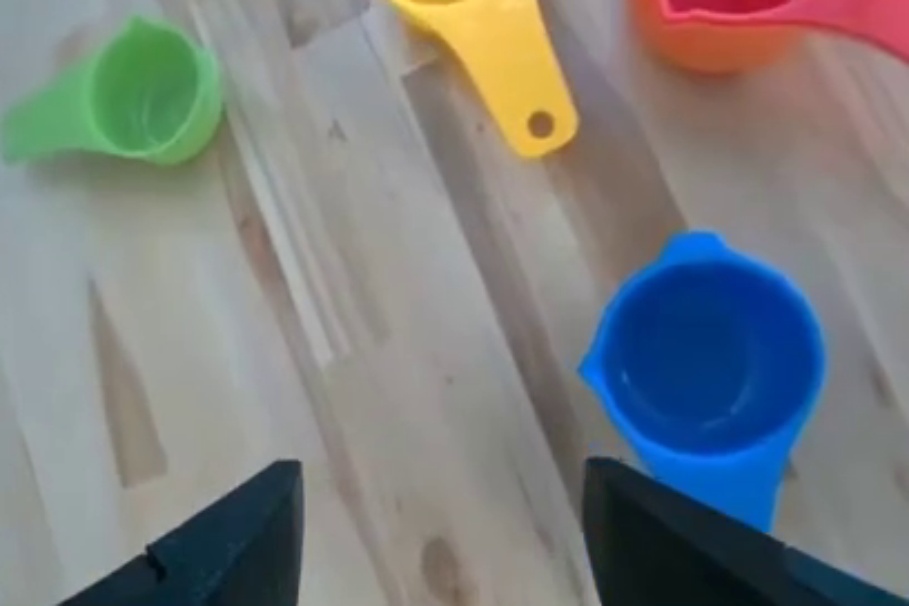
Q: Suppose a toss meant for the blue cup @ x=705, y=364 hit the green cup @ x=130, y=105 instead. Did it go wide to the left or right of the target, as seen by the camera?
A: left
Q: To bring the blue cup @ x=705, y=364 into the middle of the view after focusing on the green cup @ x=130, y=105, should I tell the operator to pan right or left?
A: right
